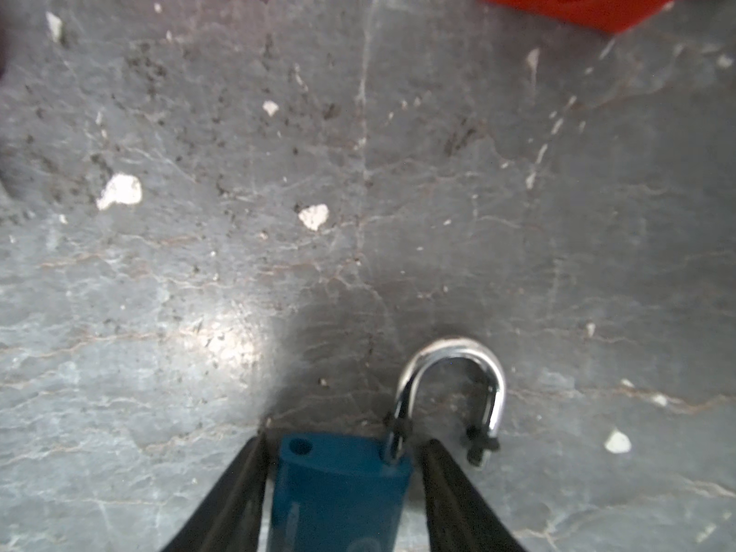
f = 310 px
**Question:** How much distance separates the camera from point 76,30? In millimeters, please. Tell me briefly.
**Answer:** Point 76,30 sits about 70 millimetres away.

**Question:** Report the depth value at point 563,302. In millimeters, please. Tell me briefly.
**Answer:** About 92 millimetres from the camera.

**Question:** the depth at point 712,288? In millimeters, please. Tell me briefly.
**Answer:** Point 712,288 sits about 94 millimetres away.

